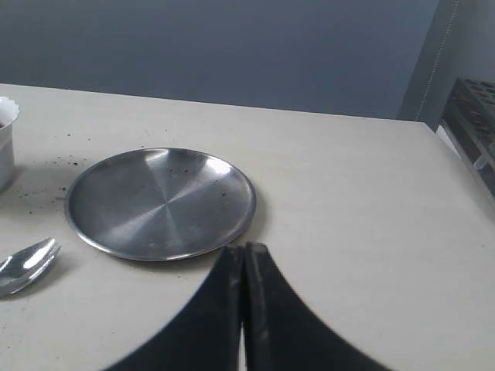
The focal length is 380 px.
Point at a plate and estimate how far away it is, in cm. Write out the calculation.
Location: (155, 204)
Edge pixels: (66, 204), (255, 204)
Span in the image = 255 - 66 = 189 px
True span ≈ 19.6 cm
Distance = focal length · true span / span in the image = 380 · 19.6 / 189 = 39.4 cm
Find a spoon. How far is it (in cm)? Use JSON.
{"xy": [23, 267], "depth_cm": 31.5}
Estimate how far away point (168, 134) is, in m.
0.566
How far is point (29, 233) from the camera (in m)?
0.371
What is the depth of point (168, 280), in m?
0.341
